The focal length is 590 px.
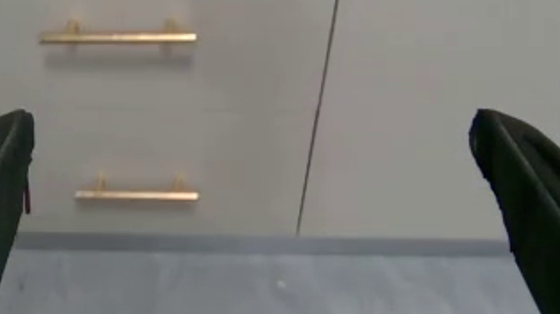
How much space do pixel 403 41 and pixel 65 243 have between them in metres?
0.586

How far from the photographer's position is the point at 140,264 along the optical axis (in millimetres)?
859

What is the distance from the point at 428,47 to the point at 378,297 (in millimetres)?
397

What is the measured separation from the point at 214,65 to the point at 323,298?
0.408 metres

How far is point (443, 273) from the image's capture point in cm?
88.5

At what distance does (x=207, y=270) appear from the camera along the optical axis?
2.819ft

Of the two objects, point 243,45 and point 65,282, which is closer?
point 243,45

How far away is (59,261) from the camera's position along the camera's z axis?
0.859 metres

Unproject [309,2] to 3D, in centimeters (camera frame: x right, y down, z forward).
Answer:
(2.6, -14.5, 54.7)

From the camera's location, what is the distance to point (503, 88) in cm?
65.2

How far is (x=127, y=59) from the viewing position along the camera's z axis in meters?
0.577

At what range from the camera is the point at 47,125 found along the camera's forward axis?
63.6 cm

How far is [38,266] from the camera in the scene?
0.851 meters

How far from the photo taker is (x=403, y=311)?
841 millimetres

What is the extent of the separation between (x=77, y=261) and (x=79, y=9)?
1.512 feet

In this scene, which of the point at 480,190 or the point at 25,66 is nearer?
the point at 25,66

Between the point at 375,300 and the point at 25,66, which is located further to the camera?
the point at 375,300

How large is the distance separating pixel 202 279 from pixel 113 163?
0.248m

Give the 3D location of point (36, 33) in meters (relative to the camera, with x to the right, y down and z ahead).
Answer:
(-0.239, -0.122, 0.544)

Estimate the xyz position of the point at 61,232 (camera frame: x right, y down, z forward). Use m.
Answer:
(-0.327, 0.114, 0.841)

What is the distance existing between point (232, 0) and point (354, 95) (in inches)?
6.99
